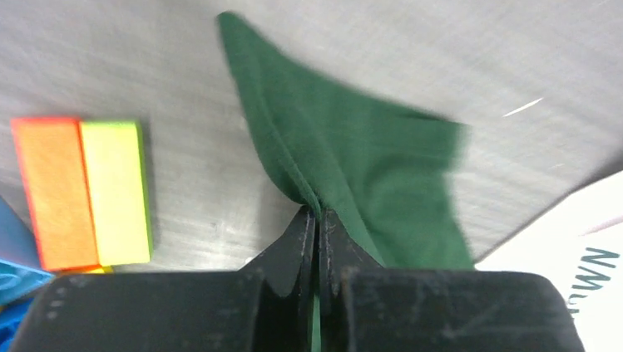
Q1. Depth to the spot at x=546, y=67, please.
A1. 26.0cm

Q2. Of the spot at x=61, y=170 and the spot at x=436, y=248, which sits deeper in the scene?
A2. the spot at x=436, y=248

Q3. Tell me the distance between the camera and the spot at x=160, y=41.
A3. 19.2cm

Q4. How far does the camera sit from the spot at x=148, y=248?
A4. 20.1cm

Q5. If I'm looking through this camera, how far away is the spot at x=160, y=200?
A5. 20.9cm

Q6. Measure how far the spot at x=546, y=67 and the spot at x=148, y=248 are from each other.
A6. 29.8cm

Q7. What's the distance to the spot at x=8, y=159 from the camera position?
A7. 18.5cm

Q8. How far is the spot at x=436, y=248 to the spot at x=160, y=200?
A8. 19.0cm

